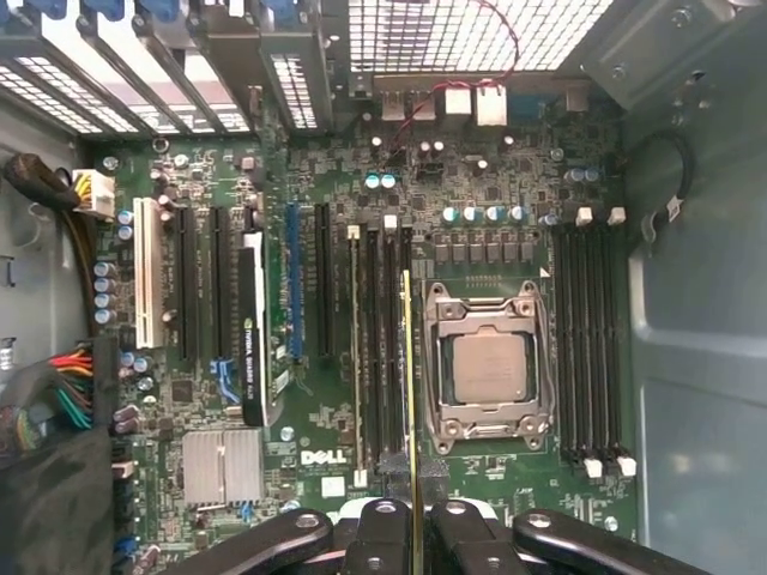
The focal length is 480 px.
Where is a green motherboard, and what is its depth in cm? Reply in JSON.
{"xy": [475, 204], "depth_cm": 29.0}
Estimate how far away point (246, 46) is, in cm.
18.4
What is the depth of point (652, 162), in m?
0.27
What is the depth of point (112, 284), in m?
0.28
